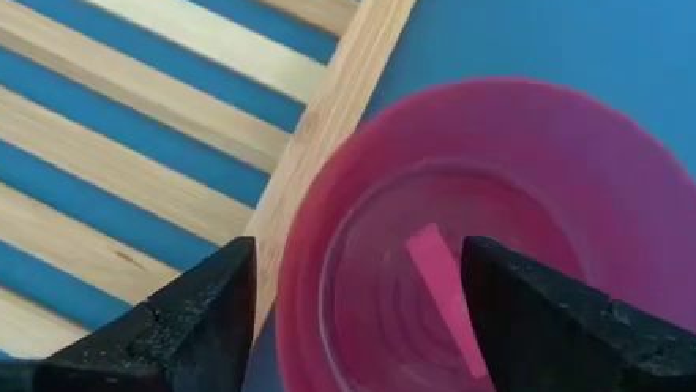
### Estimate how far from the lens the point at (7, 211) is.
6 in

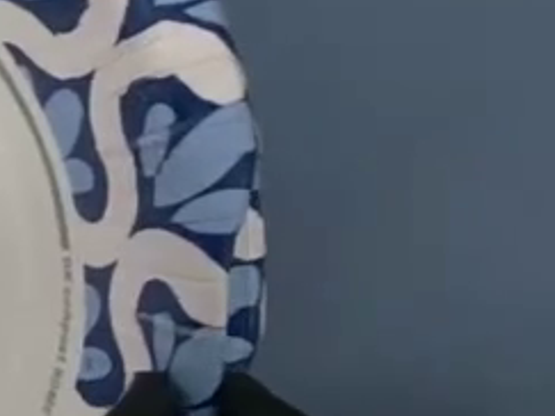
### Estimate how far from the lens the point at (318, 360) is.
7 in

